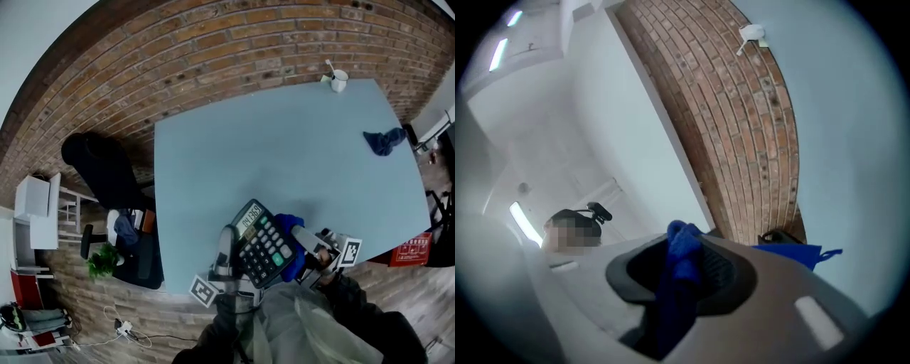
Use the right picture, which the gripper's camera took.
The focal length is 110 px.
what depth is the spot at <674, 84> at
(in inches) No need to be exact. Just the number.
21

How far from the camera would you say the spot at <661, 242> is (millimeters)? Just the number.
84

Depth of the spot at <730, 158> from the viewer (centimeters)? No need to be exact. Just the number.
64

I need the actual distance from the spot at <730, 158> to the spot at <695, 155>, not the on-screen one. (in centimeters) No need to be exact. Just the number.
24

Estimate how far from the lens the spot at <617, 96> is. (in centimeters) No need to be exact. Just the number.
62

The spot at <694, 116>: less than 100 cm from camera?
yes

